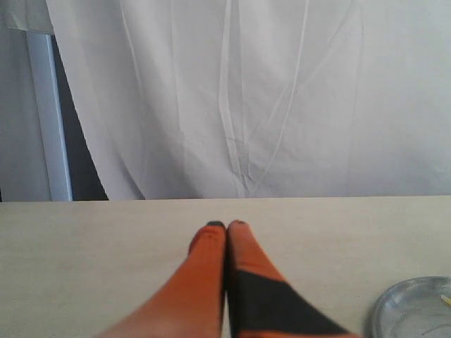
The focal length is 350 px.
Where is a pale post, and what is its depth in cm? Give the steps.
Position in the image: (53, 113)
Edges: (38, 118), (61, 115)
Size in pixels = √((61 - 38)² + (118 - 115)²) = 23 px
Actual size ≈ 5.7 cm
Distance from the camera = focal length · actual size / size in pixels = 350 · 5.7 / 23 = 86.7 cm
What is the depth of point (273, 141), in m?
0.815
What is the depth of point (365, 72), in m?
0.813
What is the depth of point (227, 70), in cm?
74.1
